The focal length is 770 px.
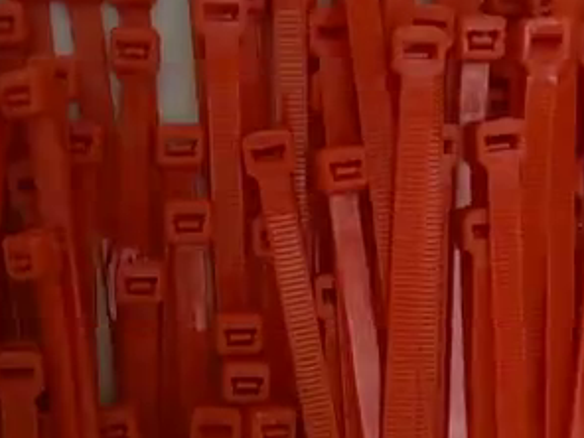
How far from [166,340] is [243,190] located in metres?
0.032

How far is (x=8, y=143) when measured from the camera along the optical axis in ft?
0.454

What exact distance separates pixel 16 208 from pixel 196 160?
3.4 cm

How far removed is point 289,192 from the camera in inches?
5.63

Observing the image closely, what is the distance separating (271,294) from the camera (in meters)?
0.145

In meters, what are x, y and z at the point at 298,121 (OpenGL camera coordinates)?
(0.001, 0.018, -0.145)

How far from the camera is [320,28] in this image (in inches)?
5.77

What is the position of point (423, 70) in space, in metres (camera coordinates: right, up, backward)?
(0.023, 0.026, -0.138)

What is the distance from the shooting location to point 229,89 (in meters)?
0.143

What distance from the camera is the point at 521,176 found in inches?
5.71

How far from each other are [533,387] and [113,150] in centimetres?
9.3

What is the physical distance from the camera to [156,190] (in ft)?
0.480

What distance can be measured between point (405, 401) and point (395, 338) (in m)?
0.012

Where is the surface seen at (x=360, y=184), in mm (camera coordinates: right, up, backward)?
(12, 6, -140)

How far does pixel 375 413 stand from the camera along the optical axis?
0.467ft

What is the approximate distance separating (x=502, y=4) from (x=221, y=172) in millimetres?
64

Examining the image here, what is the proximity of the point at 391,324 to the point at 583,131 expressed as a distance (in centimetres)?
5.4

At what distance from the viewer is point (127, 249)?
0.473 feet
